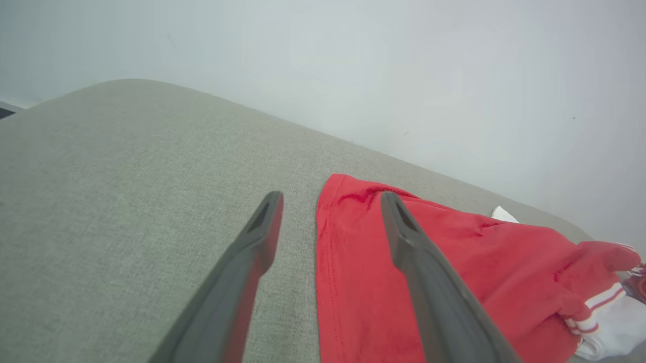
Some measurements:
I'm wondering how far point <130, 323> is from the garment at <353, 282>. 0.158m
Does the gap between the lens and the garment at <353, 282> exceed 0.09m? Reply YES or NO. YES
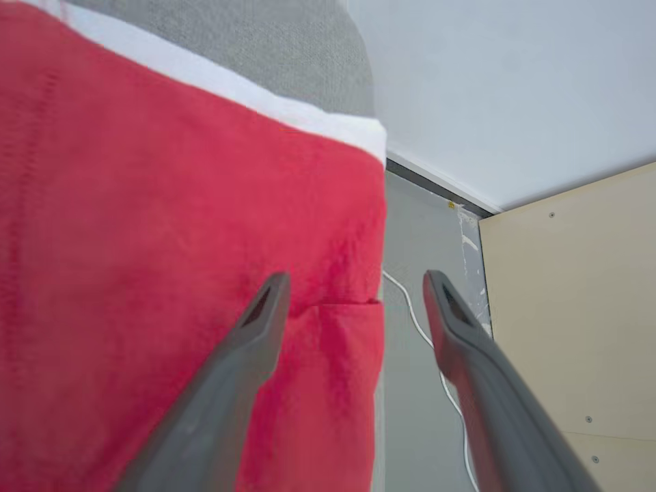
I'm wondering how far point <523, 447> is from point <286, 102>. 0.212m
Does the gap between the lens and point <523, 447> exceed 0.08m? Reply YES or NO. NO
